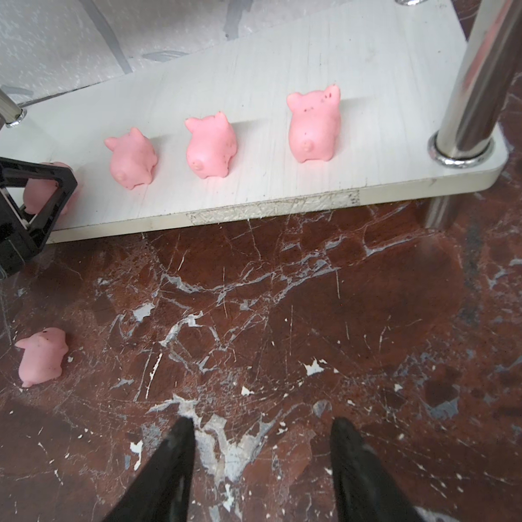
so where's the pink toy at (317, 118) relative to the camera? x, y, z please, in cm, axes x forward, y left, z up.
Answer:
17.4, -3.5, 8.0
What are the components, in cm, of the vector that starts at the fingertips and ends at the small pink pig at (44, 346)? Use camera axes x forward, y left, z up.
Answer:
15.8, 18.1, -1.7
